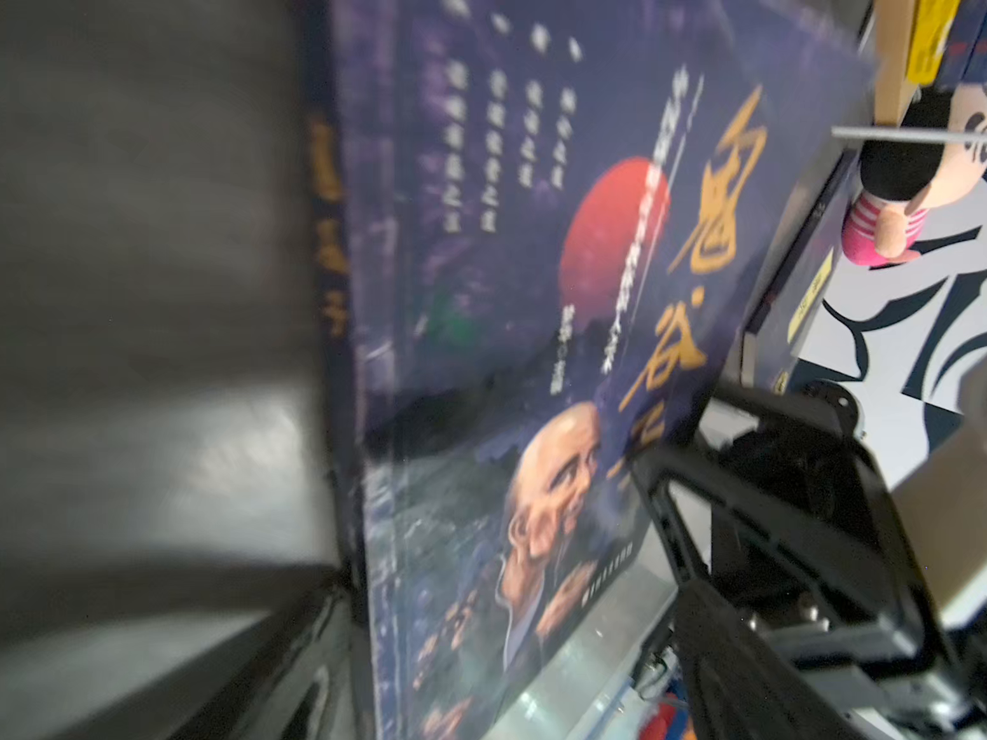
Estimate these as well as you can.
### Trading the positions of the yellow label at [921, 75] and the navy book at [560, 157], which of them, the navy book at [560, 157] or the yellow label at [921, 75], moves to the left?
The yellow label

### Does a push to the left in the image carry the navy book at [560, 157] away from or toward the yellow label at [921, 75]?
Away from

